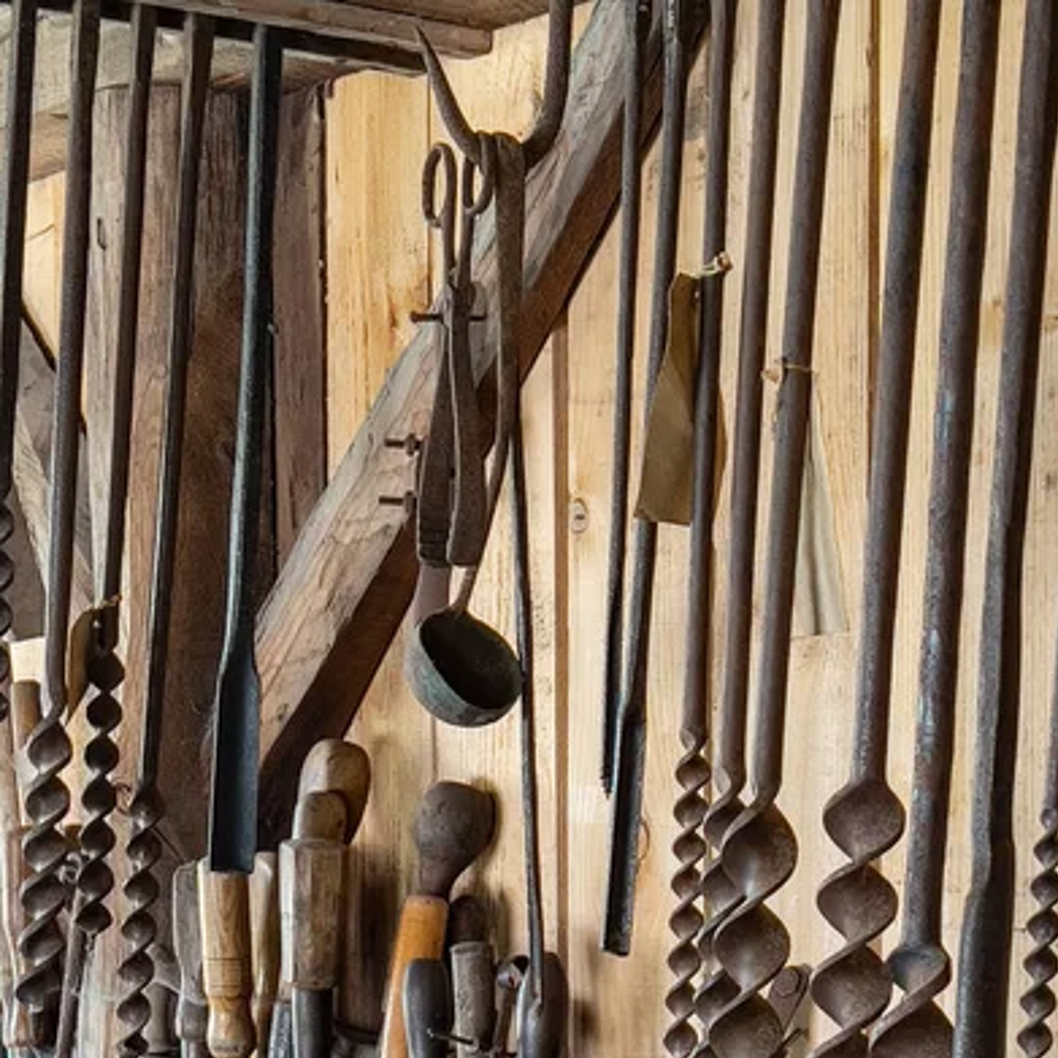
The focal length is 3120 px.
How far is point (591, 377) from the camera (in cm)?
194.9
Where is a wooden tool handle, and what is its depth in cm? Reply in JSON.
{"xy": [393, 1029], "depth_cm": 196.1}
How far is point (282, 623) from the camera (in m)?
2.104
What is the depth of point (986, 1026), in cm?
132.7
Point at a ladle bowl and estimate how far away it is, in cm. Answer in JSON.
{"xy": [461, 669], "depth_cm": 167.8}
